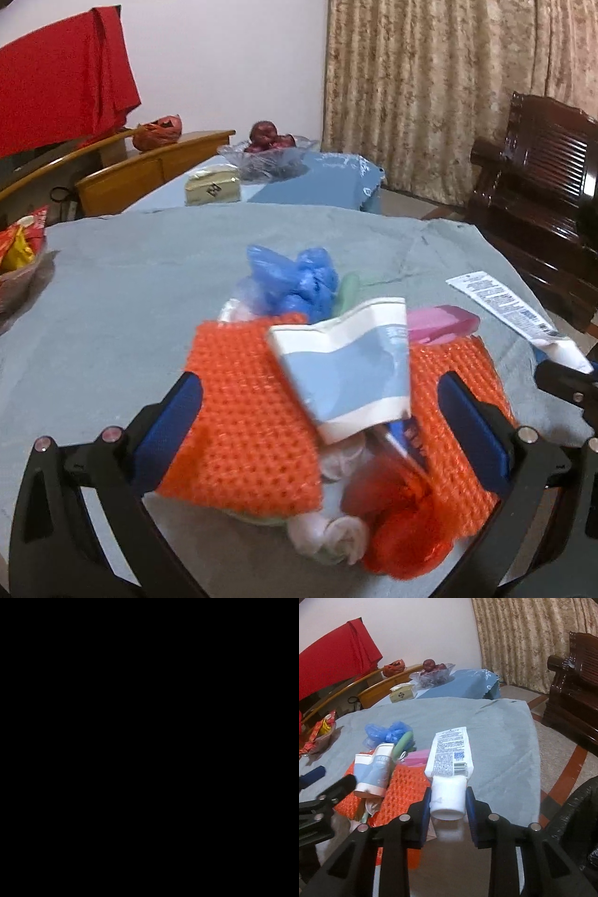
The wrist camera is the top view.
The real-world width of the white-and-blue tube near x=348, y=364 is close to 6cm.
